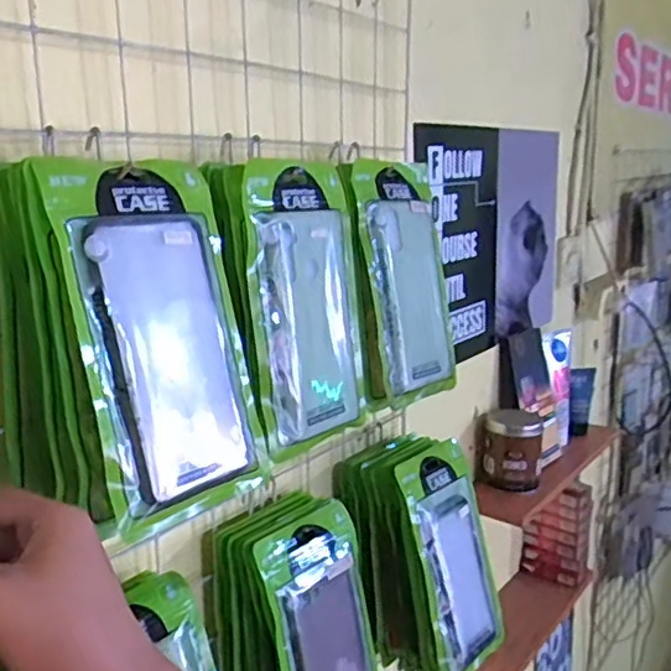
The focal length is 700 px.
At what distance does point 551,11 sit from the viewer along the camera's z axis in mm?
874

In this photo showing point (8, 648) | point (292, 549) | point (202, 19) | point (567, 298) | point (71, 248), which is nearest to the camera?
point (8, 648)

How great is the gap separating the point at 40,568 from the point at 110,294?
14.5 cm

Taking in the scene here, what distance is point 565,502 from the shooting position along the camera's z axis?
113.5cm

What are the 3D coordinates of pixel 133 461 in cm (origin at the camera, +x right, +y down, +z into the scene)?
(-10.9, 6.8, 37.8)

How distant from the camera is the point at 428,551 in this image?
656 millimetres

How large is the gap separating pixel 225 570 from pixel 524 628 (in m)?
0.75

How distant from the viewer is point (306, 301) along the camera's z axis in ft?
1.67

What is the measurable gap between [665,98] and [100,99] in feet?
3.82

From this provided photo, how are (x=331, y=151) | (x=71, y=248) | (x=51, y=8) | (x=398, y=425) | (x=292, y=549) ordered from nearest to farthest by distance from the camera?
(x=71, y=248)
(x=51, y=8)
(x=292, y=549)
(x=331, y=151)
(x=398, y=425)

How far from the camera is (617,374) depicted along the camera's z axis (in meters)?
1.39

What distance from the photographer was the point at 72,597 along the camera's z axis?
306 mm

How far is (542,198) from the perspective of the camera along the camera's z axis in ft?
3.24

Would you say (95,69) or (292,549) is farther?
(292,549)

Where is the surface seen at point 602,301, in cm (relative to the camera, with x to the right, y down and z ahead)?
(45.3, -5.8, 119.0)

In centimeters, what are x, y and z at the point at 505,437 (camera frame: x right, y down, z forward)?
(22.7, 13.6, 93.4)

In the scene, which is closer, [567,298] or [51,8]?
[51,8]

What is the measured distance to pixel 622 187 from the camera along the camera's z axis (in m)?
1.24

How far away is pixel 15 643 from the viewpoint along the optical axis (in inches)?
11.56

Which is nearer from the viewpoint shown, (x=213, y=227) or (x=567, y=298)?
(x=213, y=227)

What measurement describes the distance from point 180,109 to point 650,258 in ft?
3.68

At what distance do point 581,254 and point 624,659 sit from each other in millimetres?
1046

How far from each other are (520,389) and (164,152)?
2.231ft
